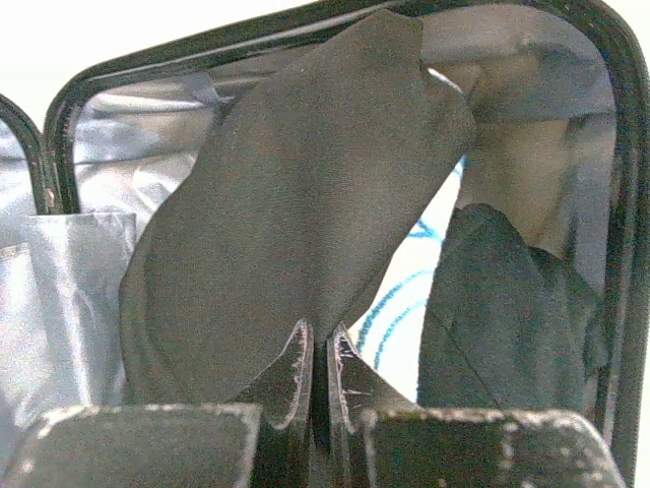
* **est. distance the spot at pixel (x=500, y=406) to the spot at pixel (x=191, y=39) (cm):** 26.2
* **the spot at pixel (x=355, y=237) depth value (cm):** 14.2
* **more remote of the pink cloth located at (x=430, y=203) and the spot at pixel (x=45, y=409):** Pink cloth not visible
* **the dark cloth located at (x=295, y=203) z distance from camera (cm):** 17.4
